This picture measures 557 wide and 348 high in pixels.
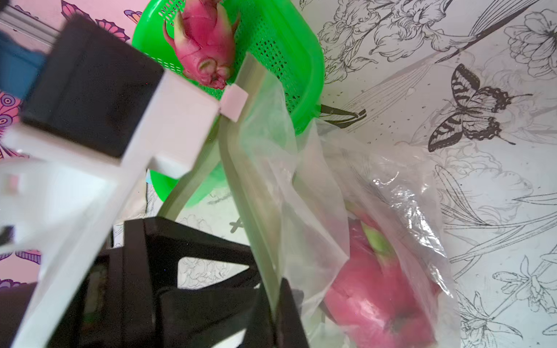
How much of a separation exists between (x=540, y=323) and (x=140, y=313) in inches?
11.41

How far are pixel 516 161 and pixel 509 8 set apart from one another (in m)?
0.147

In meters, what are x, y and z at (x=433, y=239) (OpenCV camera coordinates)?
(0.150, 0.059, 0.246)

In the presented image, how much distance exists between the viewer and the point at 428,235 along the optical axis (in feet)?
0.813

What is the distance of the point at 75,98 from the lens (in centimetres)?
6.0

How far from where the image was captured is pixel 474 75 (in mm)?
248

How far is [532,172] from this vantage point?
8.63 inches

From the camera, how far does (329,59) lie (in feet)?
1.088

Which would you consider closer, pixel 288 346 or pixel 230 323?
pixel 288 346

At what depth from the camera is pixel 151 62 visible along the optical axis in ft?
0.218

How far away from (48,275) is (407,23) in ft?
1.207

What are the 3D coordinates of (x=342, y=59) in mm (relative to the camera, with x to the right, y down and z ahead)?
(86, -144, 321)

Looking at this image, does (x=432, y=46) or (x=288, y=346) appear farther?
(x=432, y=46)

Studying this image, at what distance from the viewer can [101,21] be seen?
1.836 feet

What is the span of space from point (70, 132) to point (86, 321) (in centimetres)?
5.9

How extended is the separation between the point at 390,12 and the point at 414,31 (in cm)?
4.3

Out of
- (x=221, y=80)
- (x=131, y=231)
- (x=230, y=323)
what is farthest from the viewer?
(x=221, y=80)

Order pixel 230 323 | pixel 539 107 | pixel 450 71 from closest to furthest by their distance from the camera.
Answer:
pixel 230 323
pixel 539 107
pixel 450 71

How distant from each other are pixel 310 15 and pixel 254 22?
10.7 cm

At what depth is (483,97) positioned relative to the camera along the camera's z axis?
0.795 ft

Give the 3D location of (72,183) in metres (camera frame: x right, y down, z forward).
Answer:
(-0.066, 0.003, 0.077)

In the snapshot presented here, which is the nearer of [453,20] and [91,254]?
[91,254]

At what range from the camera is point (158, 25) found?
43.2 cm
